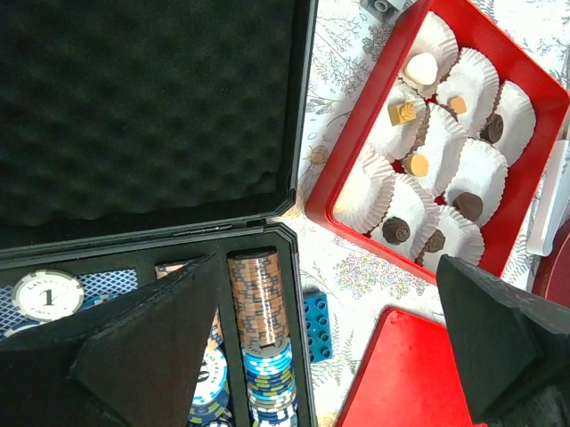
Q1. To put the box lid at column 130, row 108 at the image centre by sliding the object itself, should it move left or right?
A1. right

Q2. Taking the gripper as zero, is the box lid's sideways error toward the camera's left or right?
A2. left

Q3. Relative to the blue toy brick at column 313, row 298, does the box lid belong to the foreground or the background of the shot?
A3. the foreground

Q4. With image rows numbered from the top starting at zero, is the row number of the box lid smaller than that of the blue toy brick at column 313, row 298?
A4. yes

